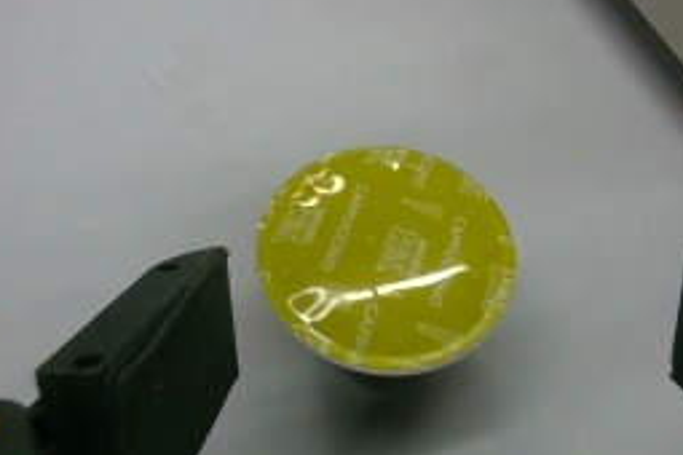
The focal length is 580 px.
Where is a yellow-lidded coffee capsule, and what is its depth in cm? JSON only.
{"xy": [384, 247], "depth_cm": 11.7}
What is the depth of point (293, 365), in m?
0.141
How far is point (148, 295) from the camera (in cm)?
7.6
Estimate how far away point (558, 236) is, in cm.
16.9
